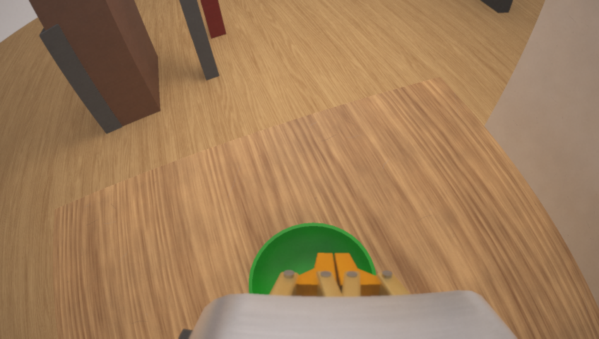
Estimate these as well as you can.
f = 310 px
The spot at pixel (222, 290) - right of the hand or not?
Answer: nope
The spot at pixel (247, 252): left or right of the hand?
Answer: I'd say left.
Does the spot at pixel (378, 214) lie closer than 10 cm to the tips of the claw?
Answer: nope
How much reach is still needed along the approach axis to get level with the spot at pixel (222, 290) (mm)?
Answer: I'd say 92 mm.
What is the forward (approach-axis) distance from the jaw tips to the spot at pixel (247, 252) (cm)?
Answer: Looks like 11.7 cm.
